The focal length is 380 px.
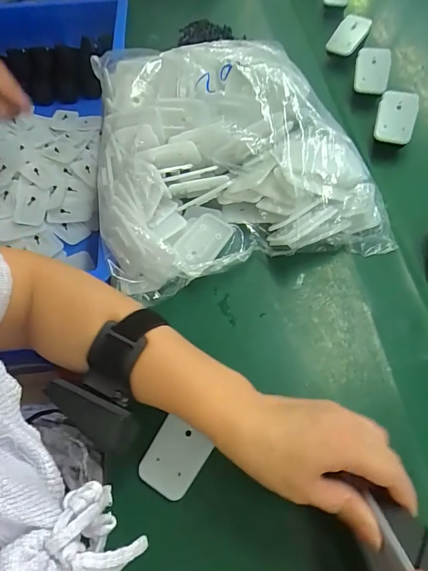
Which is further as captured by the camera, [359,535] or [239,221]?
[239,221]

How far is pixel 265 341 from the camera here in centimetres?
35.5

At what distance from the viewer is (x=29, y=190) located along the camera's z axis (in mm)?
581

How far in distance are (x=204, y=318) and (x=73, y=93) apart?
1.950ft

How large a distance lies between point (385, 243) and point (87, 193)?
0.44 metres

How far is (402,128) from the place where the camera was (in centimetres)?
43.3

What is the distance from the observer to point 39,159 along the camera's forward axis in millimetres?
627

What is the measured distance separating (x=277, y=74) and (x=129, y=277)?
265 mm

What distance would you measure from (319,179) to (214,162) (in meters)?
0.11

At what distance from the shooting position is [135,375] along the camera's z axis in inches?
10.27

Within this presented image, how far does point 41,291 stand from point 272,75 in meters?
0.32

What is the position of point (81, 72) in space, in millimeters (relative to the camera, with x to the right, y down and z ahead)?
(-232, -371, 661)

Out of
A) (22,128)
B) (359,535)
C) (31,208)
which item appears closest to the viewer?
(359,535)

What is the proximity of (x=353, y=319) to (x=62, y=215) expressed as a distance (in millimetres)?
455

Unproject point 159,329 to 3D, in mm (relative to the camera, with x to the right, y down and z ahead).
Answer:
(-40, 32, 276)

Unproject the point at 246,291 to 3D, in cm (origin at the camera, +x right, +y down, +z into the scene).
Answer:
(3.2, 0.6, 37.7)

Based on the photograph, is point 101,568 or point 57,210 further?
point 57,210

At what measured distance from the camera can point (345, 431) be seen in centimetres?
24.0

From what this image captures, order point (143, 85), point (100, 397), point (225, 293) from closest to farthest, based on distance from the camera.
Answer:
point (100, 397), point (225, 293), point (143, 85)

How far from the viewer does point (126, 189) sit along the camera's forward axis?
0.39 meters

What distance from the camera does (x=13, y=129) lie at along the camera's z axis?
25.82 inches

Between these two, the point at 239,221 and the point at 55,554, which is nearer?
the point at 55,554

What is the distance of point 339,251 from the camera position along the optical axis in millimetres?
383
